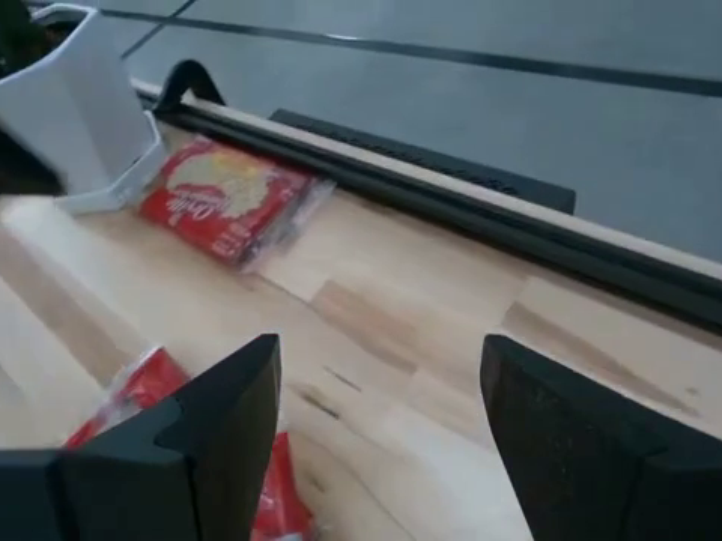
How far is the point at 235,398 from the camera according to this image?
0.237ft

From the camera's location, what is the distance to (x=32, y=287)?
1.380 feet

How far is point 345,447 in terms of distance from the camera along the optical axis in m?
0.272

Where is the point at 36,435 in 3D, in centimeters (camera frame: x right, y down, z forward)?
(-22.5, 11.4, 32.5)

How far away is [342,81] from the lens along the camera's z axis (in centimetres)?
204.6

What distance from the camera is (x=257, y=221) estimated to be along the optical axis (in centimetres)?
37.4

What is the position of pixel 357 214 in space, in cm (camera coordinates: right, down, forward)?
(-0.3, -4.3, 37.5)

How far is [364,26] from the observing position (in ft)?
7.503

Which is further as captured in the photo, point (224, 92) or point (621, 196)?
point (224, 92)

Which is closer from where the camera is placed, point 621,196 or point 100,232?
point 100,232

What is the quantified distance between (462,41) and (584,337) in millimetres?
2019

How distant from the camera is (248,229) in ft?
1.221

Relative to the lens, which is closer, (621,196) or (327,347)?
(327,347)

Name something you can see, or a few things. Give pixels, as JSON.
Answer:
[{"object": "black rail", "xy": [455, 166]}]

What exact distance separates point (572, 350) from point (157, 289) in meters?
0.300

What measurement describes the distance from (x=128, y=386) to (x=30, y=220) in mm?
283

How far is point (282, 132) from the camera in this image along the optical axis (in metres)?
0.437

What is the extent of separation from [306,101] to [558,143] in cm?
101.9
